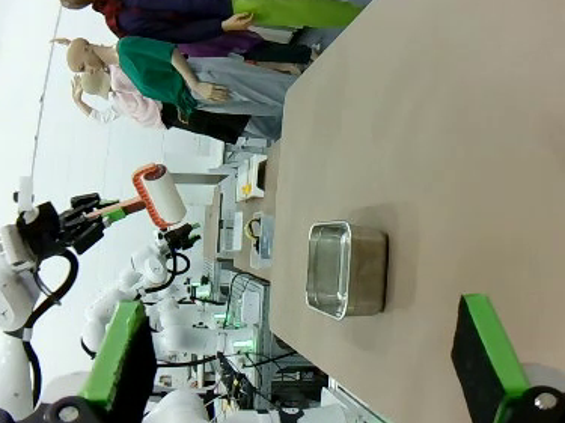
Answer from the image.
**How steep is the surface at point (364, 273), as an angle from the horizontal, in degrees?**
approx. 79°

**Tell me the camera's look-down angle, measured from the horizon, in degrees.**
approx. 14°

